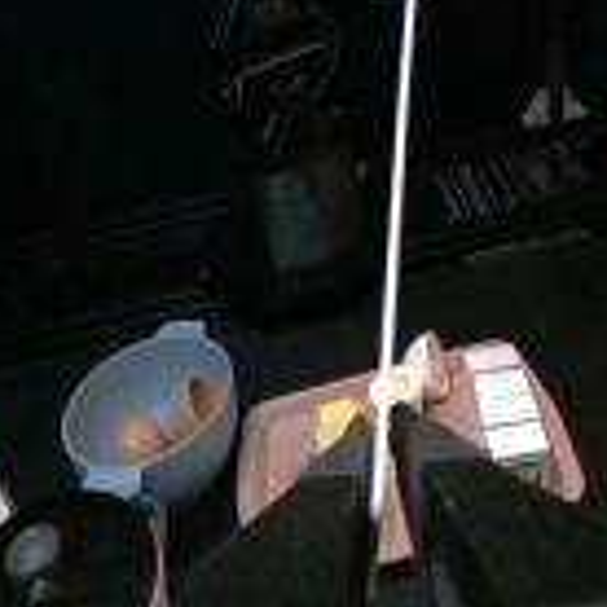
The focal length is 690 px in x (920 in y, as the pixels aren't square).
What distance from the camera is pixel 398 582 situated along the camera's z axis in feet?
1.361

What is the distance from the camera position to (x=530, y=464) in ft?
1.375

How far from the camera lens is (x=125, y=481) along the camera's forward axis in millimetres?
442

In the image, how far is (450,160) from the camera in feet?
2.687

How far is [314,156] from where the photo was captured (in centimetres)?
63.3
